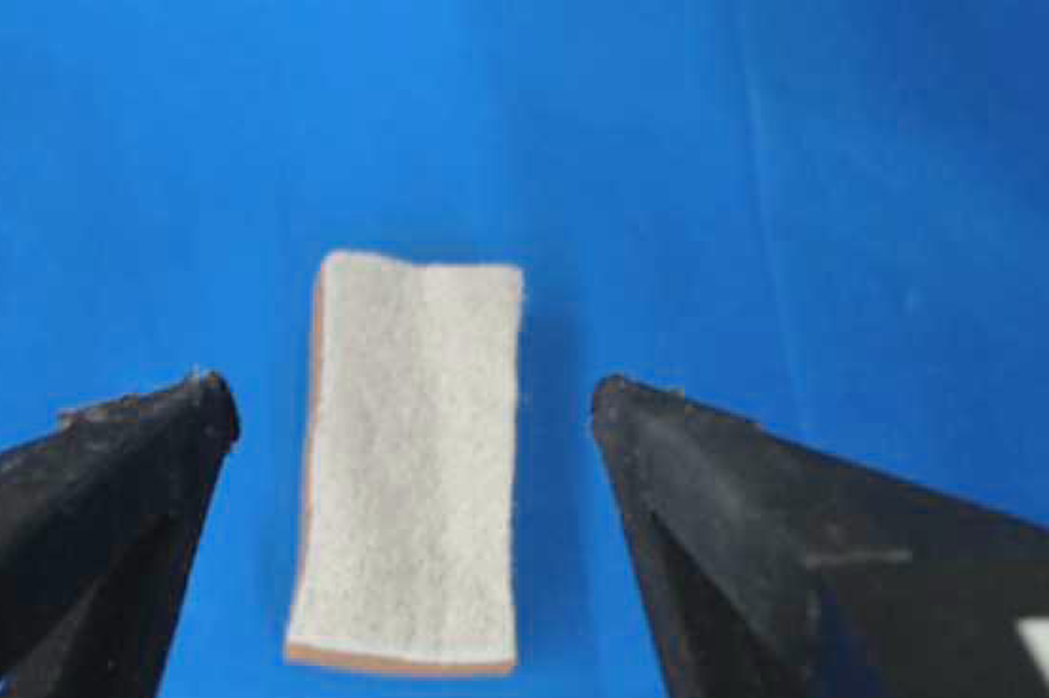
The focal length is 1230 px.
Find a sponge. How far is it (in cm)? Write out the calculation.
Location: (406, 588)
Edges: (398, 675), (433, 266)
Apparent size = √((433 − 398)² + (675 − 266)²) = 410 px
Actual size ≈ 11.0 cm
Distance = focal length × actual size / apparent size = 1230 × 11.0 / 410 = 33.0 cm
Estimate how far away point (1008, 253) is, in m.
0.389
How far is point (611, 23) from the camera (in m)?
0.408
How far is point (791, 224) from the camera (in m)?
0.386
